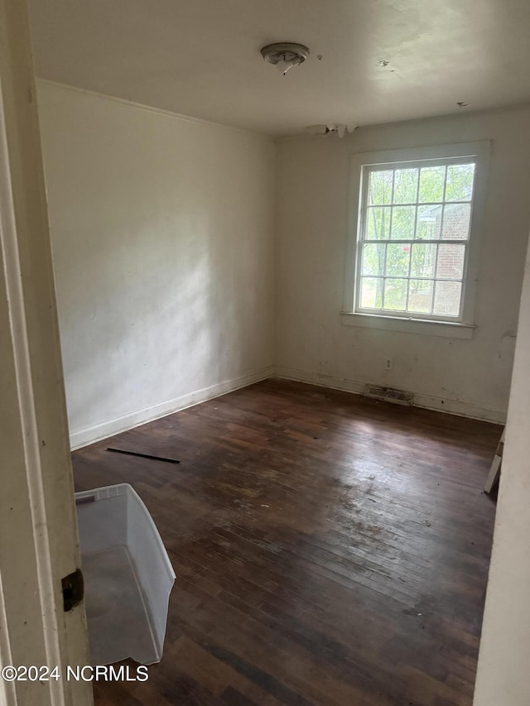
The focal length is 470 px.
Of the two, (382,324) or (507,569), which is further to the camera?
(382,324)

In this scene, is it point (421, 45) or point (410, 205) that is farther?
point (410, 205)

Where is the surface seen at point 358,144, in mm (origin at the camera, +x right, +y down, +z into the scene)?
(882, -1958, 4422)

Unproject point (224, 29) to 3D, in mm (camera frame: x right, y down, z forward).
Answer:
(-190, -1529, 2227)

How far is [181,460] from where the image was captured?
3.34 meters

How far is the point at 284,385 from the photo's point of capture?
5.15 metres

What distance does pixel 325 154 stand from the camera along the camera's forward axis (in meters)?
4.64

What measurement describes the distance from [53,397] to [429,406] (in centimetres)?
421

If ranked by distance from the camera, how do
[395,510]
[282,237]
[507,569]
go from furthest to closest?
[282,237], [395,510], [507,569]

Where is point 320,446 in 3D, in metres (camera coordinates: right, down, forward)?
(0.43, 0.71, 3.60)

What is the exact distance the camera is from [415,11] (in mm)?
2055

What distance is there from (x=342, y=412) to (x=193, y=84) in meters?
2.87

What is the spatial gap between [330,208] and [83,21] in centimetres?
294

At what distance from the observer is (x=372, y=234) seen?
4543 millimetres

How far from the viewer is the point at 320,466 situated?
10.8 feet

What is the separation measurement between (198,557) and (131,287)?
224 centimetres

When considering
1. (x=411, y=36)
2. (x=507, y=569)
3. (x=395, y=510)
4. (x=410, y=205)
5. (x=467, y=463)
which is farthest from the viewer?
(x=410, y=205)

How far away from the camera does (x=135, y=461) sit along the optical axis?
3.33 meters

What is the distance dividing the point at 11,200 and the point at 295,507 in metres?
2.49

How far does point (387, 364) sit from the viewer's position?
462 cm

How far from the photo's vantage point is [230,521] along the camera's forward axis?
8.57ft

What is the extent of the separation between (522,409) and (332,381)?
14.2 ft

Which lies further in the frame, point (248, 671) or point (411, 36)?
point (411, 36)
